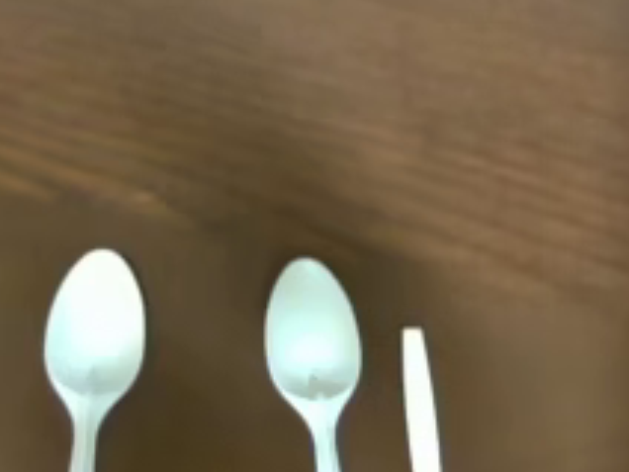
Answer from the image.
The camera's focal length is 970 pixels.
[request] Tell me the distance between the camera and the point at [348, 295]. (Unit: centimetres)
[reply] approximately 39.7 cm
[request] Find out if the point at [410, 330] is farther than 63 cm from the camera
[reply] no
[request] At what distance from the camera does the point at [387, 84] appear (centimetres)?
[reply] approximately 45.2 cm
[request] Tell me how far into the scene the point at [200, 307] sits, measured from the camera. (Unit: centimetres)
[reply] approximately 38.4 cm
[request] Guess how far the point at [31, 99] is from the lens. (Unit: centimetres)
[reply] approximately 41.6 cm
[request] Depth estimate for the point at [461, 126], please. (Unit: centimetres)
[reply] approximately 44.8 cm
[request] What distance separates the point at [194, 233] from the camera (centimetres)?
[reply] approximately 39.9 cm
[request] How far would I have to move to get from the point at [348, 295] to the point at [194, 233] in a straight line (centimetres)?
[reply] approximately 6.9 cm
